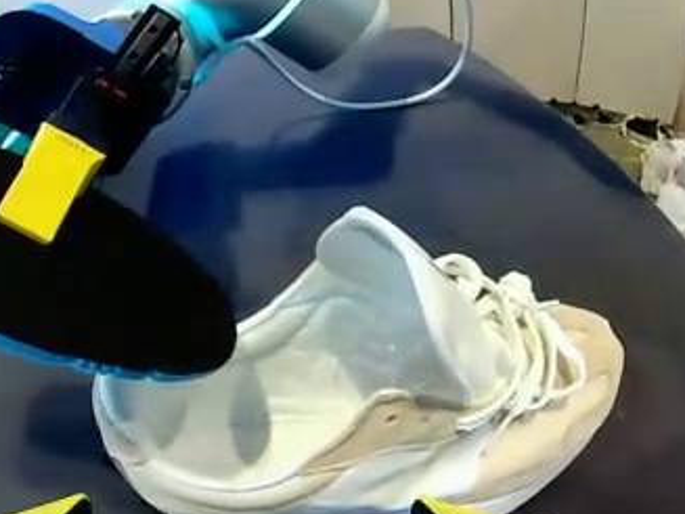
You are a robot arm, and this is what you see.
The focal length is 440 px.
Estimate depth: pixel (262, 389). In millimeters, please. around 206 mm
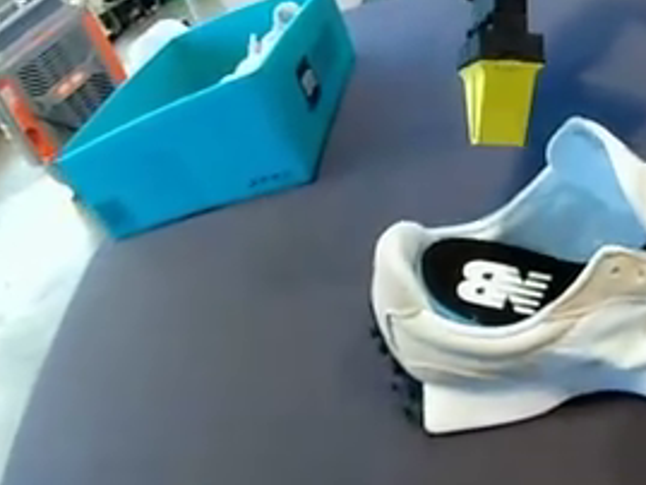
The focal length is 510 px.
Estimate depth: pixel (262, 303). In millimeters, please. around 437 mm
